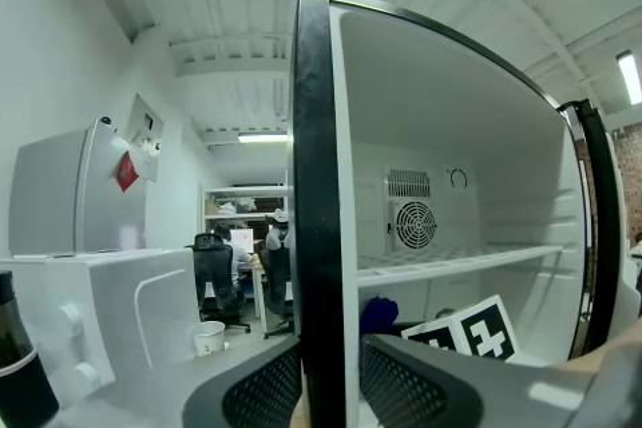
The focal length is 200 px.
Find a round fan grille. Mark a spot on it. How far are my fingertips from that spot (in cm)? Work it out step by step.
Where the fingertips would meet: at (343, 326), depth ~ 11.0 cm
Round fan grille: at (416, 222), depth ~ 32.4 cm
Ahead = object depth - fingertip depth = 32.4 - 11.0 = 21.4 cm
Right of the fingertips ~ 13.7 cm
Down from the fingertips ~ -7.2 cm
Distance = sqrt(ahead**2 + right**2 + down**2) = sqrt(21.4**2 + 13.7**2 + (-7.2)**2) = 26.4 cm
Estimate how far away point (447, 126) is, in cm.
25.8
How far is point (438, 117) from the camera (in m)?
0.235
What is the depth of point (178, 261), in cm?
35.1
